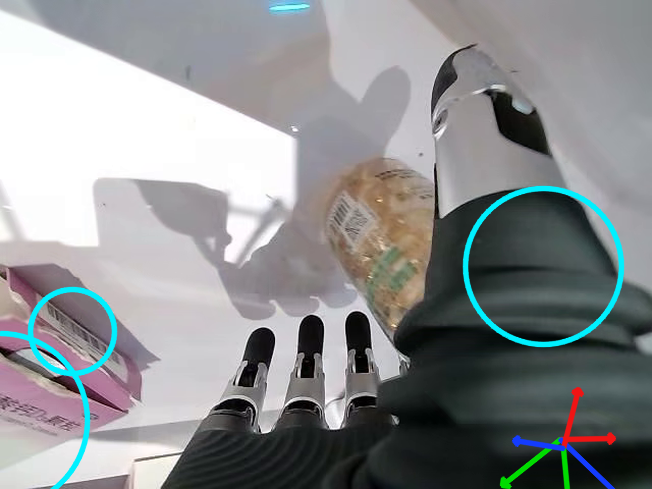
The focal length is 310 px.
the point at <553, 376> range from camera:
4.1 centimetres
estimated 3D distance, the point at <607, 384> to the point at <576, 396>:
0.4 centimetres
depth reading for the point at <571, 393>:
4.0 centimetres
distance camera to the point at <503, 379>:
4.2 centimetres
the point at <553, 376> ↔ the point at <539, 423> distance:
0.6 centimetres
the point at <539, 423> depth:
3.9 centimetres
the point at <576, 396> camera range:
3.9 centimetres
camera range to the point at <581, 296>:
4.5 centimetres
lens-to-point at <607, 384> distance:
3.9 centimetres
